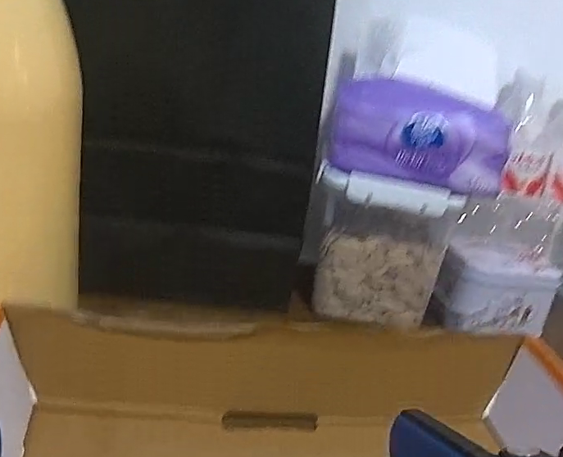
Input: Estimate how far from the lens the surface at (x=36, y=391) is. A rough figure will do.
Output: It's roughly 33cm from the lens.
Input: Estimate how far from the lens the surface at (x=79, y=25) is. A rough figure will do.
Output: It's roughly 42cm from the lens.
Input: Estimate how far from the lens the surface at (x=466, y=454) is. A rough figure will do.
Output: It's roughly 11cm from the lens.
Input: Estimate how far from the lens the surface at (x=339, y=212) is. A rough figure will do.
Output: It's roughly 47cm from the lens.
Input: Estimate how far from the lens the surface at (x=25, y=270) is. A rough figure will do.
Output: It's roughly 34cm from the lens.
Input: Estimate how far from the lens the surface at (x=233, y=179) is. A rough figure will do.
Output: It's roughly 47cm from the lens.
